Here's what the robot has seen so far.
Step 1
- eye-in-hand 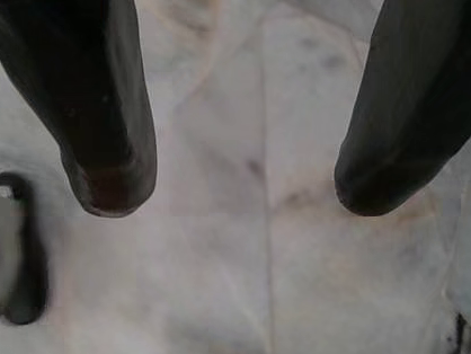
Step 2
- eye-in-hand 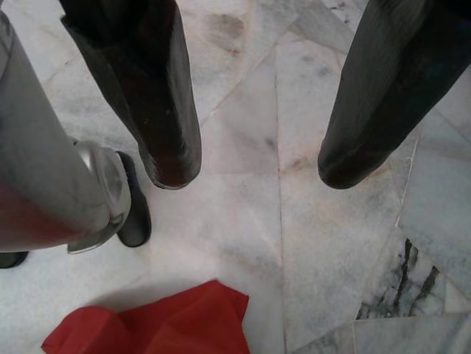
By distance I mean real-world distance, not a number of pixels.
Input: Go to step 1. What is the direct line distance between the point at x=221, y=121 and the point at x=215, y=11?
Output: 0.18 m.
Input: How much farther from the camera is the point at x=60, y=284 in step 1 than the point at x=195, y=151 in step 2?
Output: 0.45 m.
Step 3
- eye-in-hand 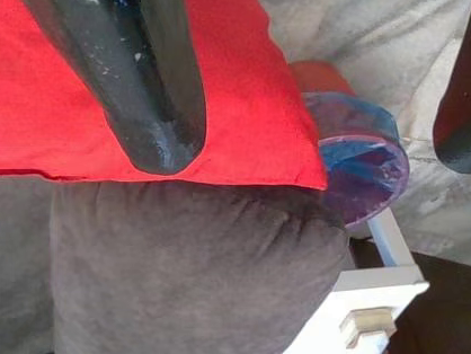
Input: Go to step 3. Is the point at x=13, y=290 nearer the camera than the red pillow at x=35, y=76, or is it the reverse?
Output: The red pillow at x=35, y=76.
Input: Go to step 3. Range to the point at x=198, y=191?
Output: 0.36 m.
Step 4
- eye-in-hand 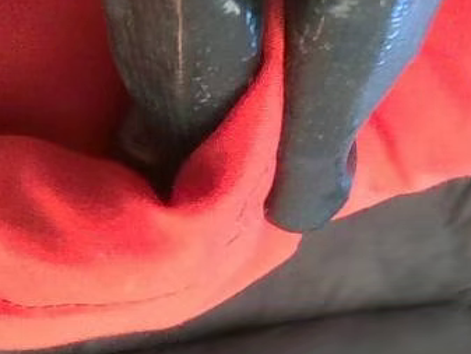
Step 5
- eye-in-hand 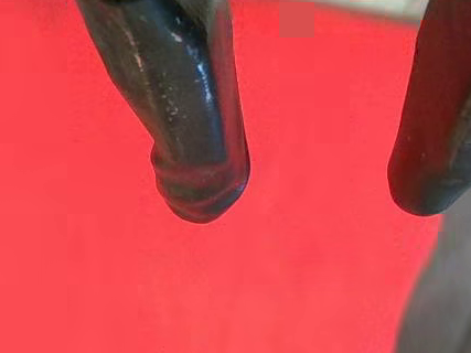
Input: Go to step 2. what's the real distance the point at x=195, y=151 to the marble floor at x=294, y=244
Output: 0.54 m.
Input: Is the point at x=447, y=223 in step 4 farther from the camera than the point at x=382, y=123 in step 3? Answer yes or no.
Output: No.
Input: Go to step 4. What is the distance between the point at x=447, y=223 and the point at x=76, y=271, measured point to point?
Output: 0.61 m.
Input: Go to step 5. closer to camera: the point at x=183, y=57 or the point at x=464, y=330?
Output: The point at x=183, y=57.
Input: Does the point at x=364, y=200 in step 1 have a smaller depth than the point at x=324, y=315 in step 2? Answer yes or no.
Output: Yes.
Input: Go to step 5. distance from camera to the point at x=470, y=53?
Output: 0.06 m.
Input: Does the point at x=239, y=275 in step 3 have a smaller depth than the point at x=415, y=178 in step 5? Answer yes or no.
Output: No.
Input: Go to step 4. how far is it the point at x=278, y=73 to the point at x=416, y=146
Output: 0.06 m.
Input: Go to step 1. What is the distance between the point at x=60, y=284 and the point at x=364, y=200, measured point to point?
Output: 0.53 m.
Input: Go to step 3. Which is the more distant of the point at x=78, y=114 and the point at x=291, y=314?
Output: The point at x=291, y=314.
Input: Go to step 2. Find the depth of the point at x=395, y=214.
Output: 0.62 m.
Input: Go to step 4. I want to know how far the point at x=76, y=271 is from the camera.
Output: 0.07 m.
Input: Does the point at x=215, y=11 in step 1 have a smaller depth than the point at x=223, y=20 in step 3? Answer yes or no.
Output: No.
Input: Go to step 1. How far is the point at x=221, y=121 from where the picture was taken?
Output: 0.64 m.
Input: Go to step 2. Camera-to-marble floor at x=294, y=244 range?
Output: 0.60 m.
